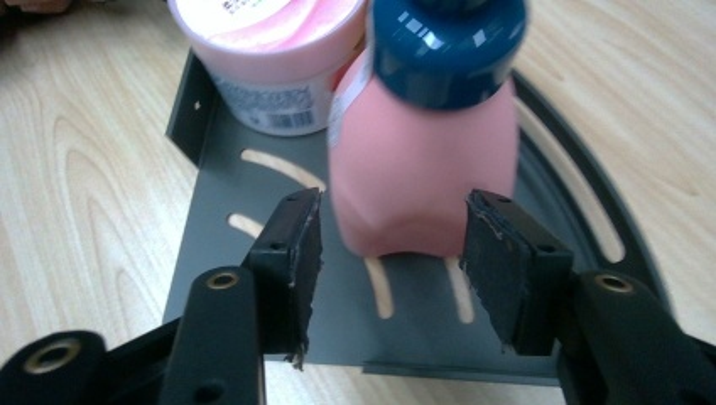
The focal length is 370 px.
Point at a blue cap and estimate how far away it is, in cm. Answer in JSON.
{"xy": [446, 41], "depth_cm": 8.8}
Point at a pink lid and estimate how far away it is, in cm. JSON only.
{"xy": [264, 41], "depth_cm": 15.8}
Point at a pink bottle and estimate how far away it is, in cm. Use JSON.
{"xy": [424, 132], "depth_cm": 11.3}
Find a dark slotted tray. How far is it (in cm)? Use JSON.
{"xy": [431, 341], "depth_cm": 17.8}
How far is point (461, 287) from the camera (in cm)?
18.8
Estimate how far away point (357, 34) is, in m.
0.173
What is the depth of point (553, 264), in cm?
7.0
